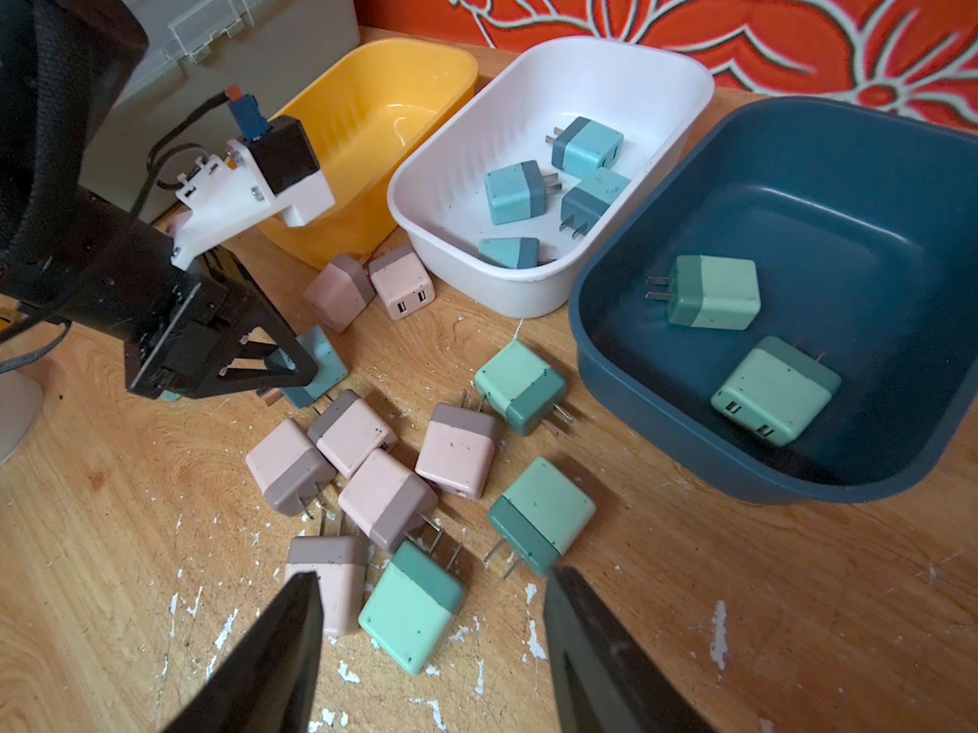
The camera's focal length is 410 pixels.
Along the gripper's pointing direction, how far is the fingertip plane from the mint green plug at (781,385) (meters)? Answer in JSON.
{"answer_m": 0.133}

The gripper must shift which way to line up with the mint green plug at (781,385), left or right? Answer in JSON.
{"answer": "right"}

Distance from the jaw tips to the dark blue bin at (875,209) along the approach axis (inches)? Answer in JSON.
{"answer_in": 9.2}

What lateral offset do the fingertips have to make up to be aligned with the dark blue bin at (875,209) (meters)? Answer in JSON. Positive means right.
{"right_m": 0.302}

